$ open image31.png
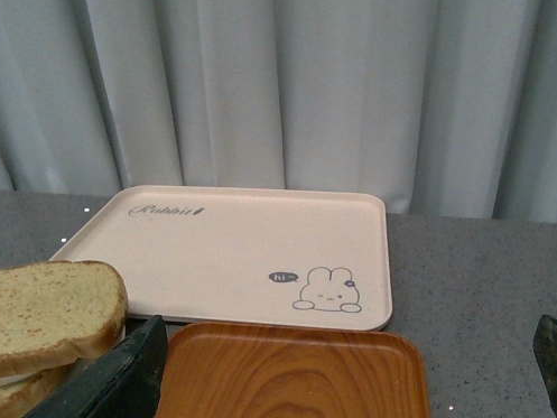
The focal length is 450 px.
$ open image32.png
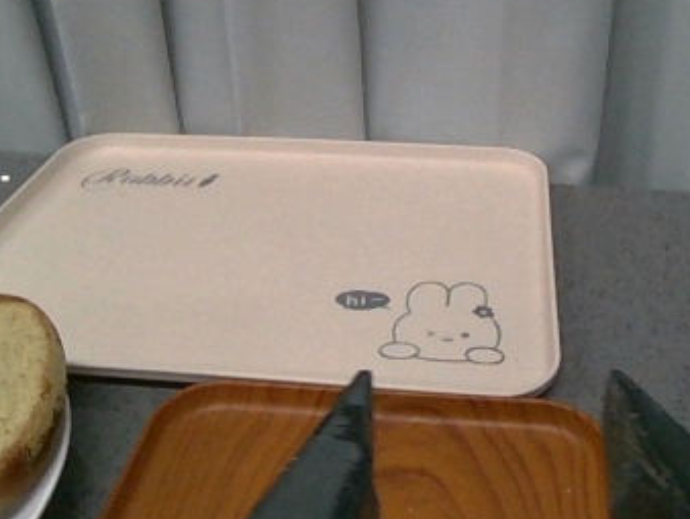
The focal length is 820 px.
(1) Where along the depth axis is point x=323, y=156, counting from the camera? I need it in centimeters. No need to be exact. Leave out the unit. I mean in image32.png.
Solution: 64
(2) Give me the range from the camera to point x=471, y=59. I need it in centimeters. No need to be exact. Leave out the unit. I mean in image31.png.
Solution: 51
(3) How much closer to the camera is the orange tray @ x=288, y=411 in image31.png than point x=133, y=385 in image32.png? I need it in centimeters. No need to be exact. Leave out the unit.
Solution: 11
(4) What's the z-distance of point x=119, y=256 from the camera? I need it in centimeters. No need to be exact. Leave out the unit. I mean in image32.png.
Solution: 55
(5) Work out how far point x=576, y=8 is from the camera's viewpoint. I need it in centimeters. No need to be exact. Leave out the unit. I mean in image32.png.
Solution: 53
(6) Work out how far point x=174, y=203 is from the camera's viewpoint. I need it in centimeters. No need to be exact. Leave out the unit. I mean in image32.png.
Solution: 60
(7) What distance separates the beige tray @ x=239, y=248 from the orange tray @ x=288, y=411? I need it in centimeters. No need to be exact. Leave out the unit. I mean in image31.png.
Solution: 24
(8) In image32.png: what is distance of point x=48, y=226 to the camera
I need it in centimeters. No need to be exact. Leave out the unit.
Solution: 59
